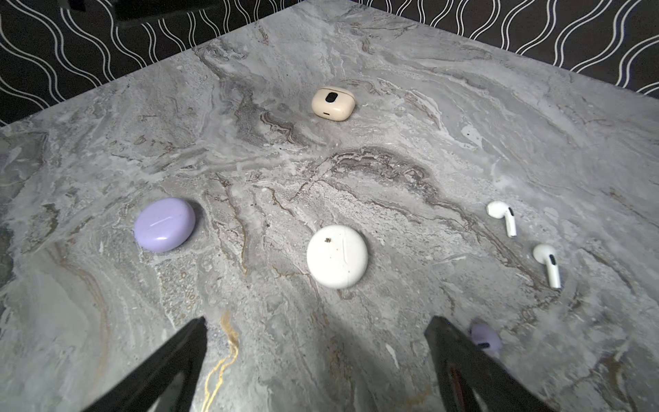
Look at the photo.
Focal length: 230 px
Input: I want the depth gap: how far behind the lilac bud seen at 485,336 is the spot at 257,157, in mm?
Output: 114
Input: If I'm looking through this camera, how far away is the spot at 427,266, in mm?
Output: 193
Input: Is the distance from the camera to the spot at 422,185 smaller than the distance from the camera to the spot at 144,372? Answer yes or no.
Output: No
Input: Find the distance between the spot at 427,266 and the lilac bud seen at 485,336. [mm]
Output: 56
Input: In this picture, how far from the camera is the spot at 544,117, in mm?
Output: 287
Input: between the spot at 354,81 and the spot at 79,288 which is further from camera
Output: spot at 354,81
